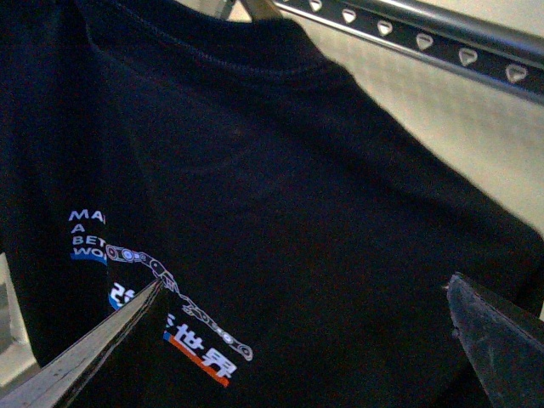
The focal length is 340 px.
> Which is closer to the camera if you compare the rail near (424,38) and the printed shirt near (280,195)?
The printed shirt
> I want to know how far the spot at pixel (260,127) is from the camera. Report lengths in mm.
156 millimetres
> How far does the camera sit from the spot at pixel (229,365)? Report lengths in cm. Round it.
28 centimetres
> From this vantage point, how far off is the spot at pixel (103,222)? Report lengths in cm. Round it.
30 centimetres
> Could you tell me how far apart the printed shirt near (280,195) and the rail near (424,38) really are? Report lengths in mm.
331 millimetres
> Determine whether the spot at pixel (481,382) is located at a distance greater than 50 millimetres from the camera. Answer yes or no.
Yes
